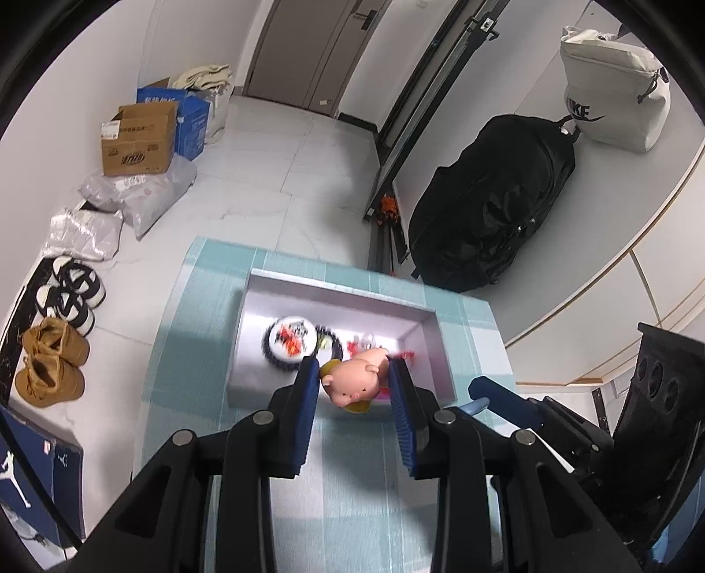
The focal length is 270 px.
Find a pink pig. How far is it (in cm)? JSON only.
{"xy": [351, 381], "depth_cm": 10.6}
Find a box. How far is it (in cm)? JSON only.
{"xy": [192, 114], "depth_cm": 75.0}
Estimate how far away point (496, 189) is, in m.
0.41
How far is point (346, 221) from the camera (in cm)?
110.7
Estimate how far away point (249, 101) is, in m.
1.64
